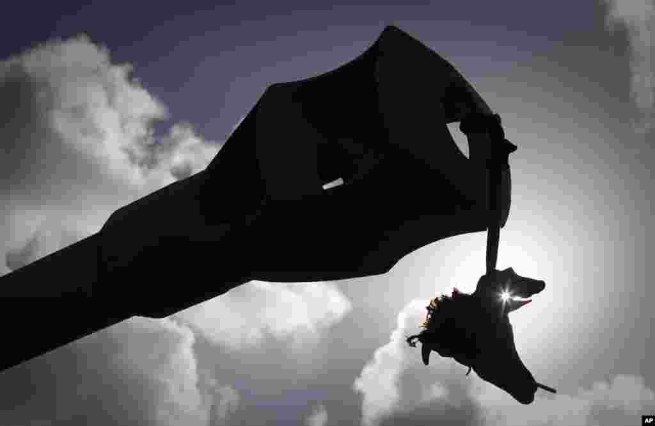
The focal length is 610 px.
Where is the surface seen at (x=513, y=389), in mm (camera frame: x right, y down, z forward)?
(904, 859, 2975)

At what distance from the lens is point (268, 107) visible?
9.87 feet

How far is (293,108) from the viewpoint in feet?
9.93

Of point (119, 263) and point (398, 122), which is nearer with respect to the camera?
point (398, 122)

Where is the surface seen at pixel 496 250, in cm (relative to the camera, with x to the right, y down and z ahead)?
(79, 18, 284)

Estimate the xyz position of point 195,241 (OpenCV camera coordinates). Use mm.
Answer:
(-668, 142, 3092)

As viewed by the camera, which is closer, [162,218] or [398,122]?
[398,122]

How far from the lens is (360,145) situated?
295cm

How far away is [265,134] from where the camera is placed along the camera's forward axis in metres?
2.95

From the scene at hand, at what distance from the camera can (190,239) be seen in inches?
122

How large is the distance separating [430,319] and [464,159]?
0.80 metres

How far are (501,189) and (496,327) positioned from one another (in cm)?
65

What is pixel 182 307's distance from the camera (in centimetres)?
354

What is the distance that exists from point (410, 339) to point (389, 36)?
4.83ft

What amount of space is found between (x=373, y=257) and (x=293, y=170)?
0.59 m

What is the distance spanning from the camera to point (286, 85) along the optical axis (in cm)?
312

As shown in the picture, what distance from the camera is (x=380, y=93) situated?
2689mm

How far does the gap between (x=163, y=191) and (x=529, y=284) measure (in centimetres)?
203

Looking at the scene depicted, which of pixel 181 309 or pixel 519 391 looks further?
pixel 181 309

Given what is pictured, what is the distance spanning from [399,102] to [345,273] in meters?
0.92

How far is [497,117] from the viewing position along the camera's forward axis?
2.86 metres
